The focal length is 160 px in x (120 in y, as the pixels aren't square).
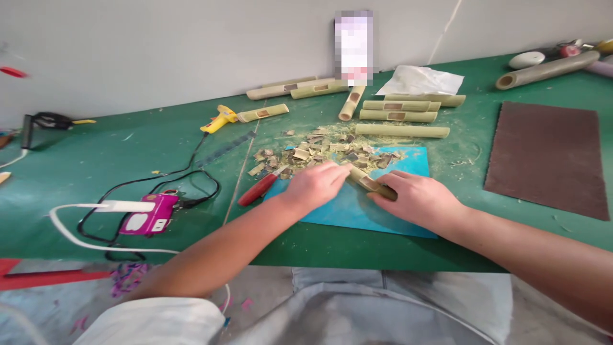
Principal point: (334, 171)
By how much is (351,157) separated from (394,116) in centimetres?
16.6

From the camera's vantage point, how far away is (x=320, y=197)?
23.4cm

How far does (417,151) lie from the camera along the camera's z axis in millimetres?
301

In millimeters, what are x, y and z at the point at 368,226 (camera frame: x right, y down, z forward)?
(55, 116, 249)

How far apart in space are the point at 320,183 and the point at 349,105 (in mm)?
280

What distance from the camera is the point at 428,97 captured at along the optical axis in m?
0.333

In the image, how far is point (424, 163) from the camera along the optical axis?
0.286 metres

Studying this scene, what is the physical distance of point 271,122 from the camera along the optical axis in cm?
42.3

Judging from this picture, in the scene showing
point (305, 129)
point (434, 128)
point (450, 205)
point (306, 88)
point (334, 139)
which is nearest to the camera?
point (450, 205)

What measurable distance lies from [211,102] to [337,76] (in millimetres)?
446

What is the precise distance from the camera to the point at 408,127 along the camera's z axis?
30.6cm

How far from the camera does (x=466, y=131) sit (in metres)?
0.313

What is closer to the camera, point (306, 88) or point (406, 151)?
point (406, 151)

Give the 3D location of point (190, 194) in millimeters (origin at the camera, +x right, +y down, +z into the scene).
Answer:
(-323, 68, 353)

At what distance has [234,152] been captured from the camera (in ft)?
1.286

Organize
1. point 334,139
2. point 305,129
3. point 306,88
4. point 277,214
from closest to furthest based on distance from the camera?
1. point 277,214
2. point 334,139
3. point 305,129
4. point 306,88

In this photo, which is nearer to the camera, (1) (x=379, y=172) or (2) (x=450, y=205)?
(2) (x=450, y=205)

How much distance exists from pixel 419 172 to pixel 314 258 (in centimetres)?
25.8

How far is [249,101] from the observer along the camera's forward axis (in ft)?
1.628

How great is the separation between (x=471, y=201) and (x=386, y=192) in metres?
0.136

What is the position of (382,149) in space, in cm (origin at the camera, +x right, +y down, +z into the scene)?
(9.9, -5.9, 31.7)

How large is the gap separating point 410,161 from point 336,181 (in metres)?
0.157

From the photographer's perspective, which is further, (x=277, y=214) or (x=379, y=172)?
(x=379, y=172)
